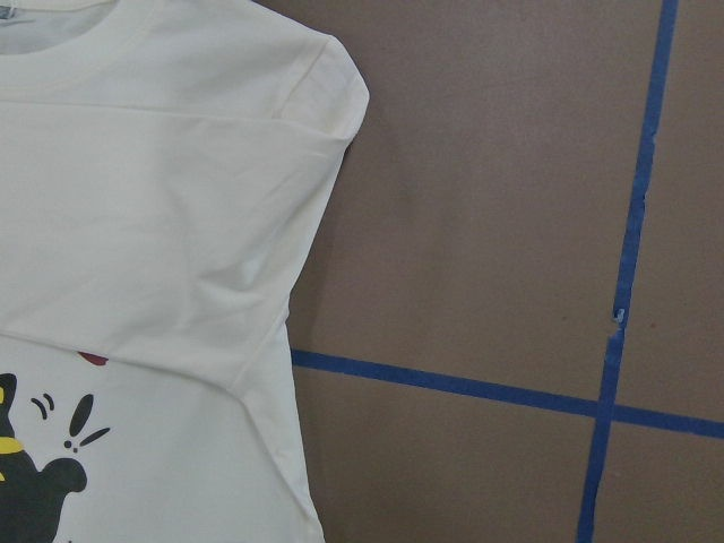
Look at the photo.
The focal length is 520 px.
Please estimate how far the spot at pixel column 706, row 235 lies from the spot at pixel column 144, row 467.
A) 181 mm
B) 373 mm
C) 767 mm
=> B)
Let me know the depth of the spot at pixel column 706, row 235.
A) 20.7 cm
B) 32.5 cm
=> B)
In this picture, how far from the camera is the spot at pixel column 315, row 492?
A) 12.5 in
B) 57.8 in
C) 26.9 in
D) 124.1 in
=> A)
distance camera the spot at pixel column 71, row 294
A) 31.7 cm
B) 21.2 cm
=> A)
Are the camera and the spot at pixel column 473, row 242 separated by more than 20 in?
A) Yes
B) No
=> B)
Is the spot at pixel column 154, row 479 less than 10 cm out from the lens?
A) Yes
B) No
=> B)
